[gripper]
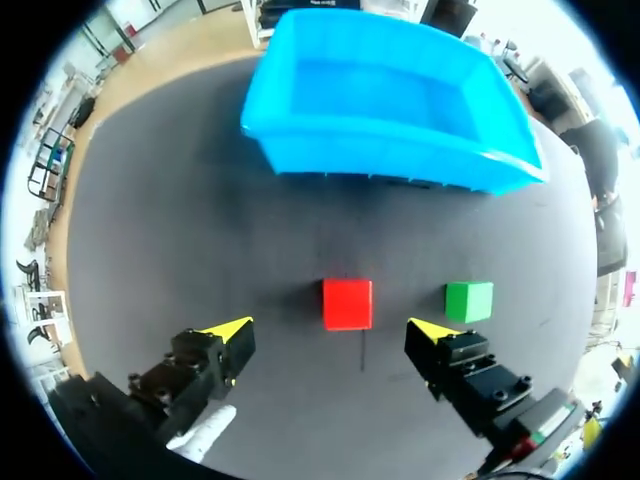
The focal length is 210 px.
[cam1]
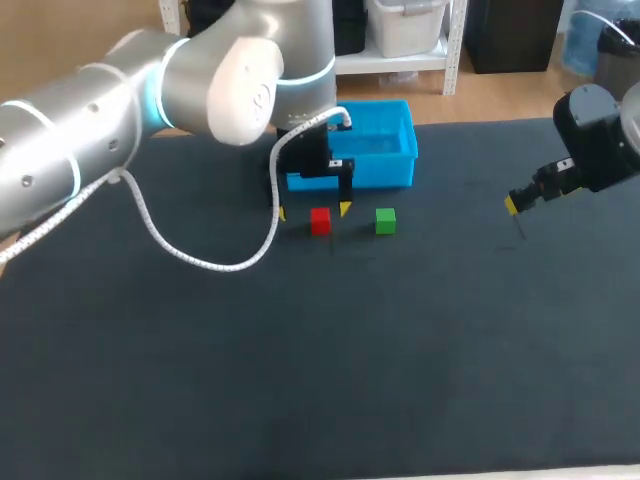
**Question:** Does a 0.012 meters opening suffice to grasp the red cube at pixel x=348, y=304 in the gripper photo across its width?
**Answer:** no

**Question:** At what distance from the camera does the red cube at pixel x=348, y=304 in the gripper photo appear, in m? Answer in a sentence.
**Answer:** From where the picture was taken, the red cube at pixel x=348, y=304 in the gripper photo is about 0.119 meters away.

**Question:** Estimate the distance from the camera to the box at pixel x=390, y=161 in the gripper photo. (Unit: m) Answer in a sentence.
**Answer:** The z-distance from the camera to the box at pixel x=390, y=161 in the gripper photo is 0.126 meters.

